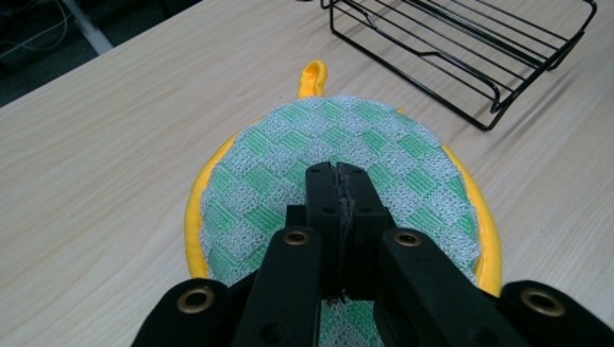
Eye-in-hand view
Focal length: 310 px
Give me the depth of the pot holder seen at x=341, y=136.
Answer: ~14.2 cm
As seen in the photo, which lies farther from the camera: pixel x=277, y=242 or pixel x=530, y=126?
Answer: pixel x=530, y=126
depth of pixel x=93, y=15
Answer: ~148.3 cm
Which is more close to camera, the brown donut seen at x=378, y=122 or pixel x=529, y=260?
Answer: no brown donut in this image
